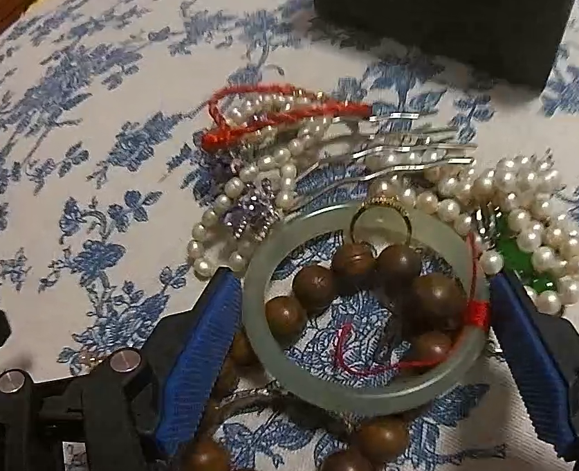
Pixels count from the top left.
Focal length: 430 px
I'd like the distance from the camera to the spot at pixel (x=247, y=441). Roughly 118 mm
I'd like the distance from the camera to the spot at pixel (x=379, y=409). Roughly 100 mm
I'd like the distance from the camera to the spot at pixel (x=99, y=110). Roughly 203 mm
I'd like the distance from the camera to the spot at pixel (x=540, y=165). Roughly 136 mm
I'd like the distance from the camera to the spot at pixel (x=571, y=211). Roughly 133 mm
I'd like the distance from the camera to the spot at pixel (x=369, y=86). Roughly 179 mm
